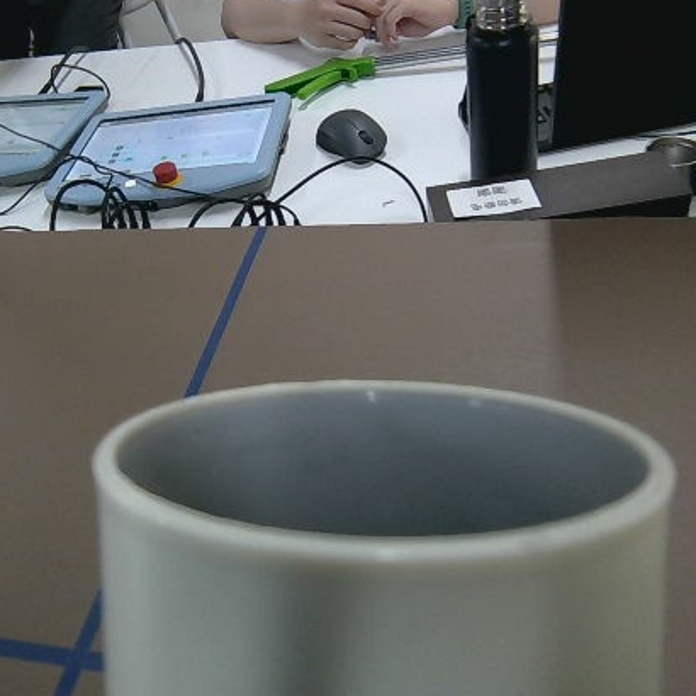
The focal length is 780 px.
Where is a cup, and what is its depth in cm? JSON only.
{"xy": [425, 491], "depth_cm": 15.0}
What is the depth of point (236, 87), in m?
1.195
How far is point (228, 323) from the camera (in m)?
0.624
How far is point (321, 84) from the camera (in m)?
1.131
